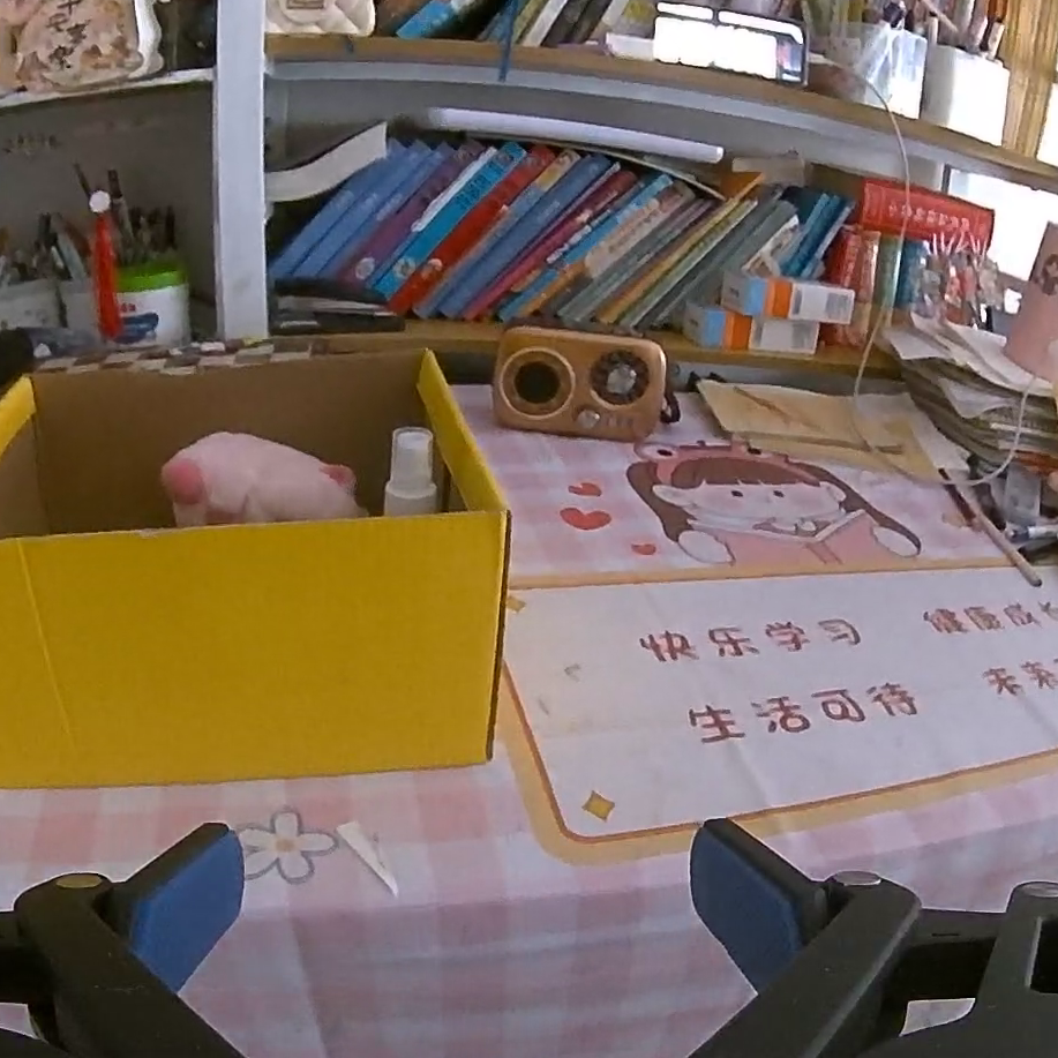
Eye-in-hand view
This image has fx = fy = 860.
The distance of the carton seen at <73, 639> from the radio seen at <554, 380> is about 0.471 meters.
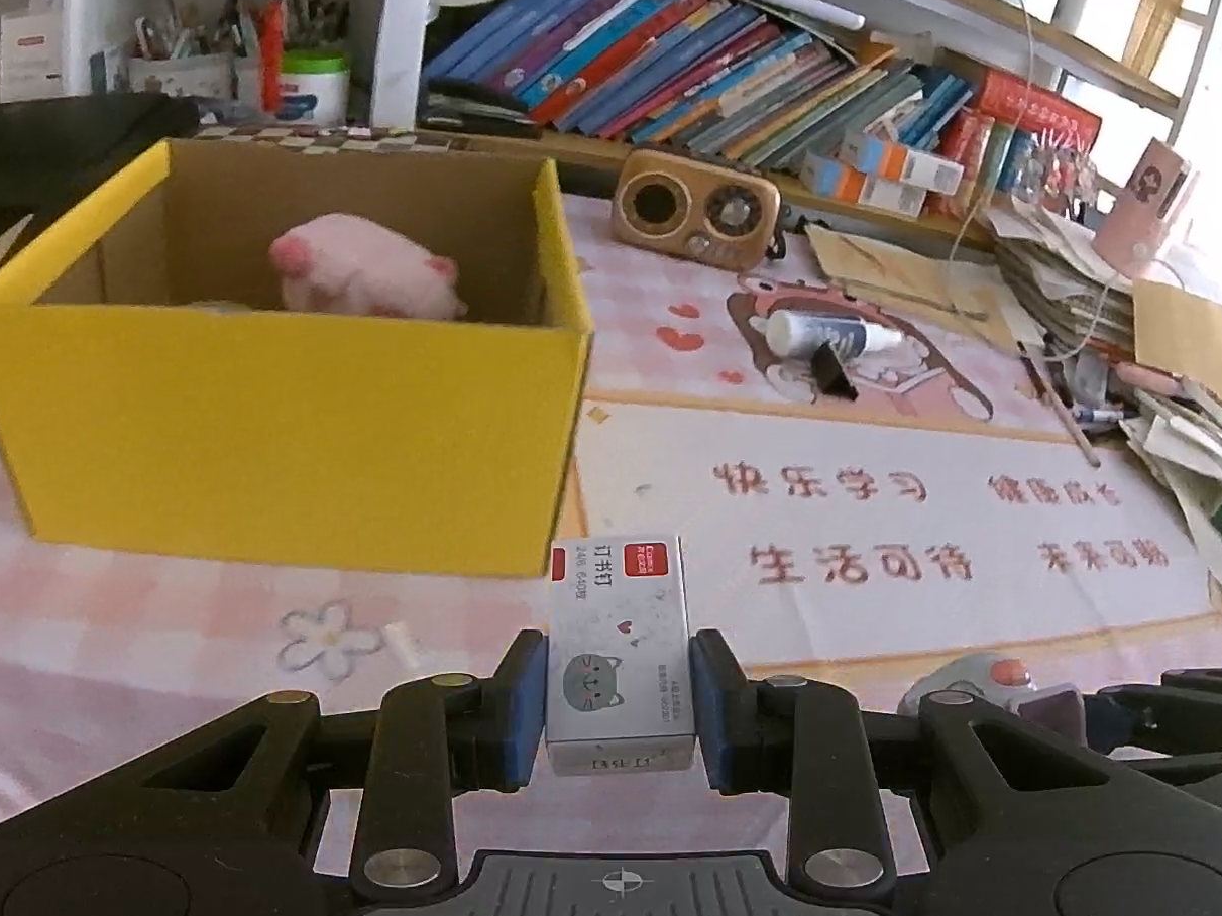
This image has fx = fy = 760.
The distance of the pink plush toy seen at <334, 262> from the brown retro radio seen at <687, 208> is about 0.335 meters.
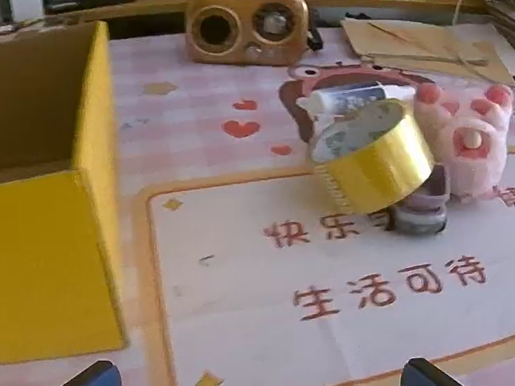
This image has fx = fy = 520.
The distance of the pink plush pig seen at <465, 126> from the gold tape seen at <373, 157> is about 0.099 meters.
